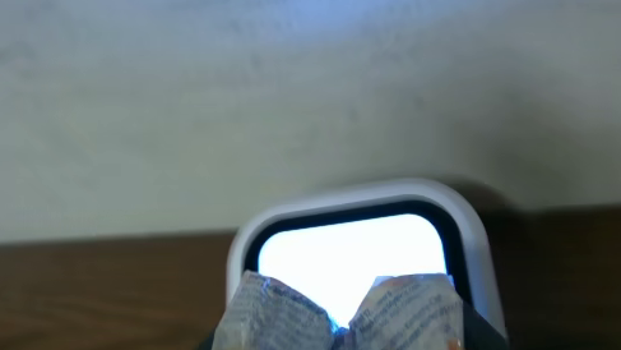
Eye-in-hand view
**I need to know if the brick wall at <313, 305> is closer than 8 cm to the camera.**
not in this picture

**Which sits closer to the camera, the pale plaster wall at <316, 61> or point <106, 286>, in this frame?**
the pale plaster wall at <316, 61>

**Determine the distance from point <327, 14> to point <166, 150>.**
approx. 11.3 cm

**Point <154, 273> or point <439, 32>, which one's closer?**
point <439, 32>

